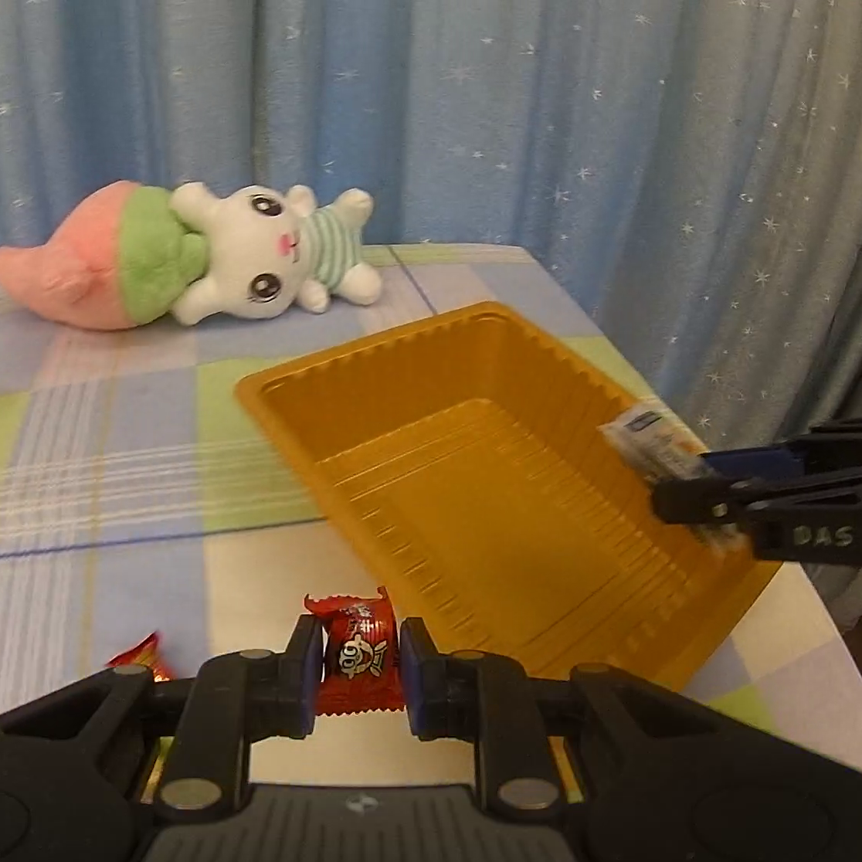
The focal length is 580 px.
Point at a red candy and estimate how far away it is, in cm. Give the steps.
Pixel: (360, 653)
Edge pixels: (348, 596), (361, 711)
Apparent size = √((361 − 348)² + (711 − 596)²) = 116 px
Actual size ≈ 3.1 cm
Depth = focal length × actual size / apparent size = 580 × 3.1 / 116 = 15.5 cm
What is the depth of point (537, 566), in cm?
32.2
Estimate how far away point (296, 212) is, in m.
0.476
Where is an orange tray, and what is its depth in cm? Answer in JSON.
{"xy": [446, 441], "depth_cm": 39.1}
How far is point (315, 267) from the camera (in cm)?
49.5
